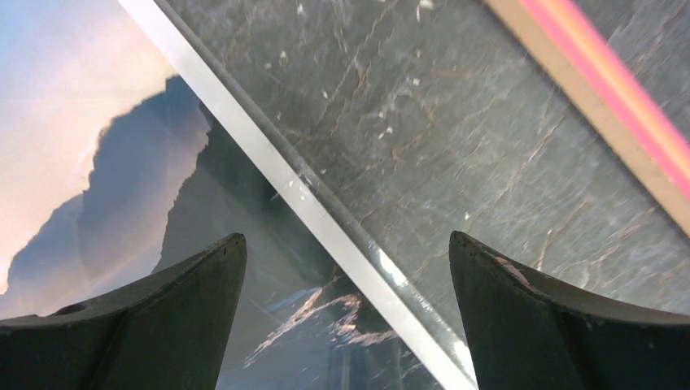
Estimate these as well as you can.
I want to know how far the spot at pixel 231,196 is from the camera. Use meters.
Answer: 0.219 m.
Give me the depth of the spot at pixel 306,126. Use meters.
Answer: 0.210 m.
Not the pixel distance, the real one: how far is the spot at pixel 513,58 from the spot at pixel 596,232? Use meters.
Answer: 0.126 m.
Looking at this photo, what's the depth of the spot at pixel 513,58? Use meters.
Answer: 0.202 m.
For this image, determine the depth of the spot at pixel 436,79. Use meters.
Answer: 0.204 m.
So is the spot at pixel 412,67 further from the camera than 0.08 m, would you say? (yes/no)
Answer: Yes.
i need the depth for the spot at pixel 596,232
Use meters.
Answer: 0.229 m.
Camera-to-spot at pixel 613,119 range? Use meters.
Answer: 0.210 m.
